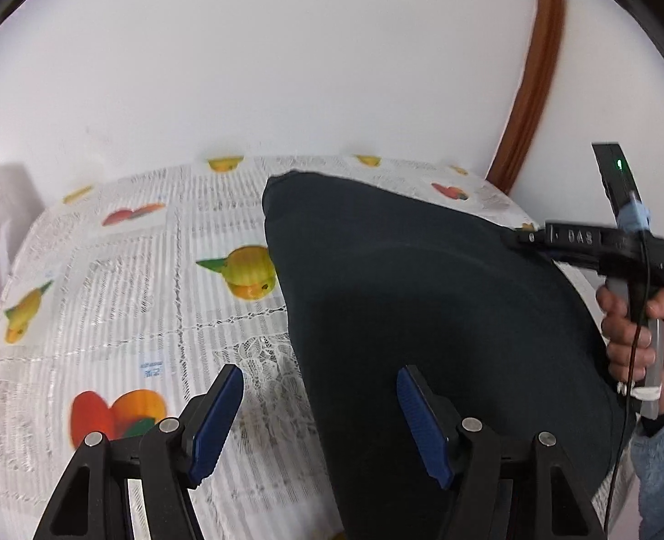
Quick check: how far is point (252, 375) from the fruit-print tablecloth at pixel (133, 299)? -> 0.124 meters
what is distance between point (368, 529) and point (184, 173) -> 0.427 meters
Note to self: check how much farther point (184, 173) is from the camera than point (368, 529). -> 0.267 meters
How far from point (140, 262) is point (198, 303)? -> 0.085 meters
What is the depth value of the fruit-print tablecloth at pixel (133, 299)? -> 0.191 meters
